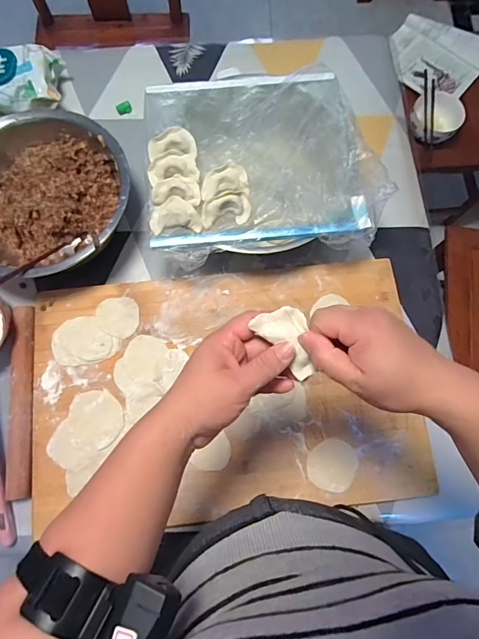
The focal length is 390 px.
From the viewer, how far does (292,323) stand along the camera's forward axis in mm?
329

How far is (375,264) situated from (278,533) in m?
0.428

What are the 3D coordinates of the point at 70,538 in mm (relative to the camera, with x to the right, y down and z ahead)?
(-112, 146, 265)

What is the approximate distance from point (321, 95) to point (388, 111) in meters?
0.200

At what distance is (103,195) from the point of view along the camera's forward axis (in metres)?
0.637

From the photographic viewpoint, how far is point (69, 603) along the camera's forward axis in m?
0.242

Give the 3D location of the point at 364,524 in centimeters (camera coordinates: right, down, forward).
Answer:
(12.5, 20.5, 39.8)

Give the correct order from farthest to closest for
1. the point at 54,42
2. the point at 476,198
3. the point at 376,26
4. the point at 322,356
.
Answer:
the point at 376,26, the point at 476,198, the point at 54,42, the point at 322,356

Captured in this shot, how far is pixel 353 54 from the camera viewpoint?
74.5cm

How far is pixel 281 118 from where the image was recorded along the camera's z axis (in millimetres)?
591

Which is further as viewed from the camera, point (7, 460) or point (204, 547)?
point (7, 460)

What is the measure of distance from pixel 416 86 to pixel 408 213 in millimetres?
643

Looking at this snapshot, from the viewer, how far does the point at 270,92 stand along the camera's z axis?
0.593 meters

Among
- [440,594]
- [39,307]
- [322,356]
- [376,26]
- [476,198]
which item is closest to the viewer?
[440,594]

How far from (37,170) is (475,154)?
1.066 m

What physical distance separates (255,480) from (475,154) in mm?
1032

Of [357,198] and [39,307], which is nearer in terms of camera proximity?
[357,198]

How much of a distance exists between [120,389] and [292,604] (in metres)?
0.386

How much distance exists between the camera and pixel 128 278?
0.626 m

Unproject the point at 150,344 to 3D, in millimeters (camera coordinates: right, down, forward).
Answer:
(-132, 37, 587)

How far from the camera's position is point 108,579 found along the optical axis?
255 millimetres

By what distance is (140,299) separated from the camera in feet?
1.975

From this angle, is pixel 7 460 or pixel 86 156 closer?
pixel 7 460
